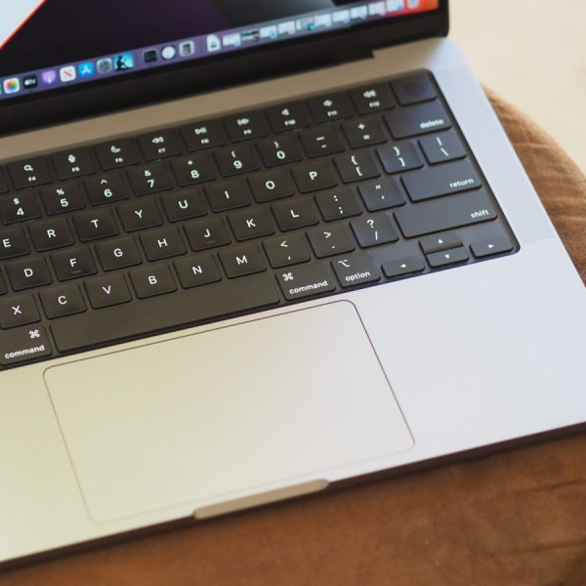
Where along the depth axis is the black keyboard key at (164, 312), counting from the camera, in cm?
The camera is 60.0 centimetres from the black keyboard key at (164, 312).
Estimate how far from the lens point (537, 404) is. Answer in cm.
Roughly 57.7 centimetres from the viewpoint.
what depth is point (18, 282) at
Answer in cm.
Approximately 60.7 centimetres.
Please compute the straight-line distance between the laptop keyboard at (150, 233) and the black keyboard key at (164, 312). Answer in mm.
Somewhere around 38 millimetres.
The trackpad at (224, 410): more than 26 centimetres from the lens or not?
yes
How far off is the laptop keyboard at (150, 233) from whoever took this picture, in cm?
Roughly 61.9 centimetres.
